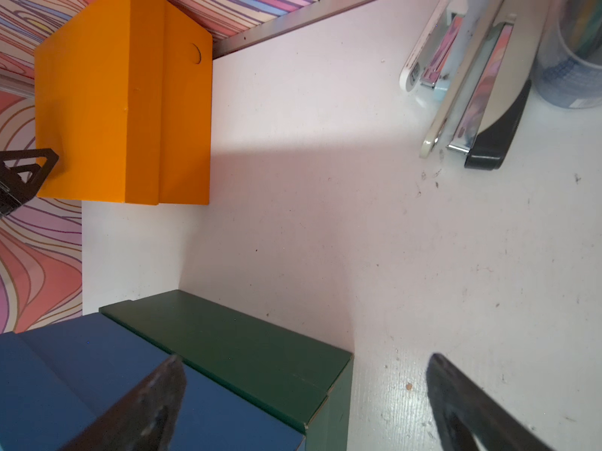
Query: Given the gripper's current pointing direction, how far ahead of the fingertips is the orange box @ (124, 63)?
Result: Approximately 0.291 m
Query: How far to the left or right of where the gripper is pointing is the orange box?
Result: Left 0.225 m
